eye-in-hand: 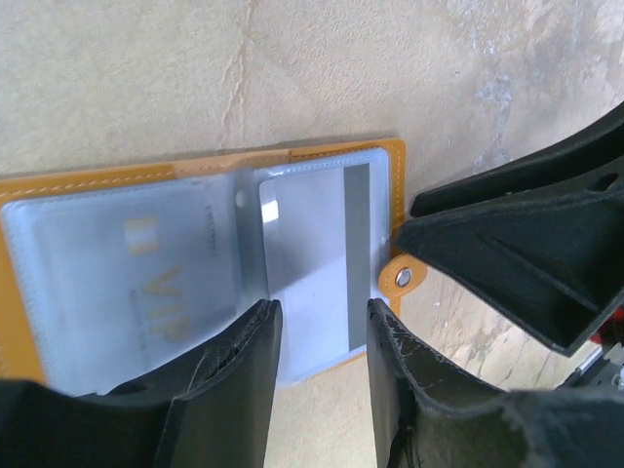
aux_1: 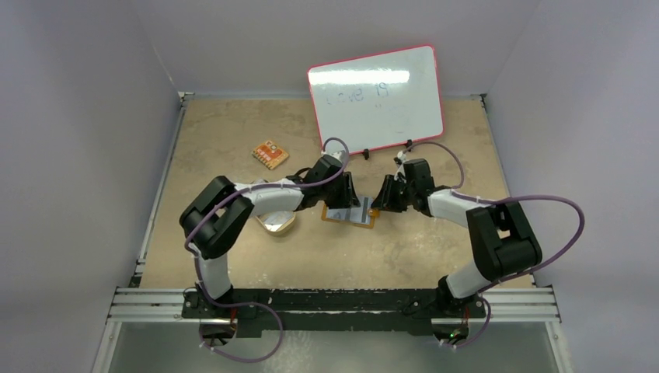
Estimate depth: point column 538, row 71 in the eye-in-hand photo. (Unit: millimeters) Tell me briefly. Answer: That's 231 mm.
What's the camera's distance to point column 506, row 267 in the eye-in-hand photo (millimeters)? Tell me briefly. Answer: 158 mm.
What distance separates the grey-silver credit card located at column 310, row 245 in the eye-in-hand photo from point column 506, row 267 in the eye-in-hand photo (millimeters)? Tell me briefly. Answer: Straight line: 77 mm.
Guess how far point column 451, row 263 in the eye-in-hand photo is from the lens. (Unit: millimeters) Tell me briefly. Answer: It's about 169 mm away.
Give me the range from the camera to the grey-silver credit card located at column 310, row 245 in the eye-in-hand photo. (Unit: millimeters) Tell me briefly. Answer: About 164 mm.
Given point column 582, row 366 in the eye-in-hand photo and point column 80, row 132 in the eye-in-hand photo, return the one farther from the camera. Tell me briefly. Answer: That's point column 582, row 366 in the eye-in-hand photo.
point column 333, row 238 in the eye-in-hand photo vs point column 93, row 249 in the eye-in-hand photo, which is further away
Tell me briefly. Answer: Point column 333, row 238 in the eye-in-hand photo is farther.
